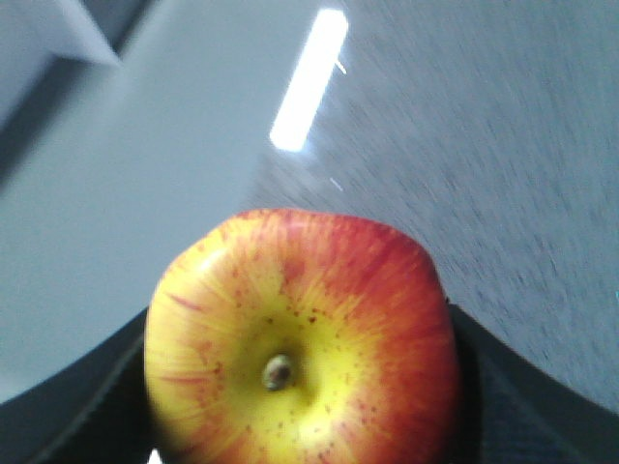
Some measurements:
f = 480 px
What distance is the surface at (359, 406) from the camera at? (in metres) 0.084m
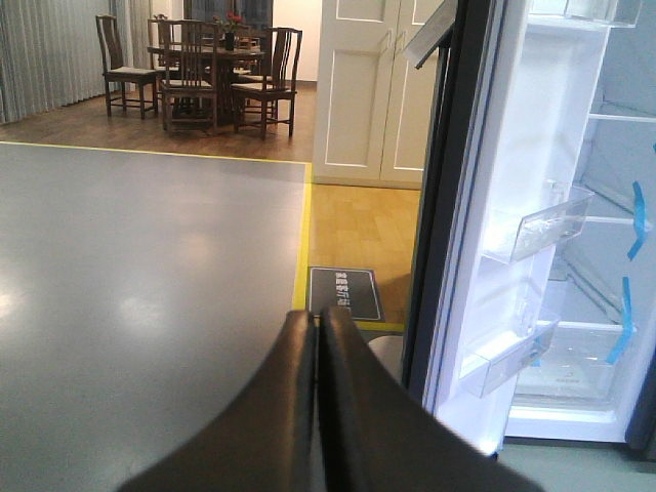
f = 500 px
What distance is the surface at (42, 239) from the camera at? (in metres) 2.430m
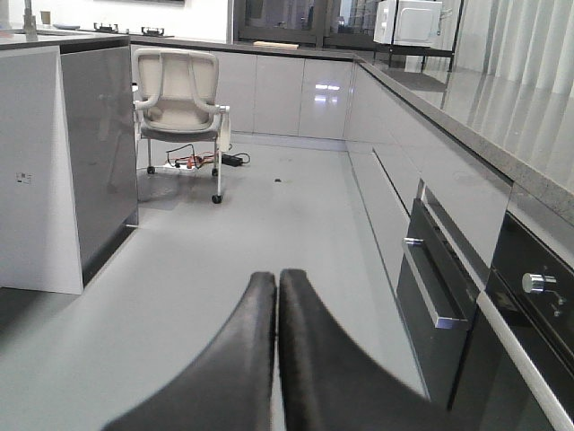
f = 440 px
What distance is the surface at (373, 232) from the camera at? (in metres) 2.304m
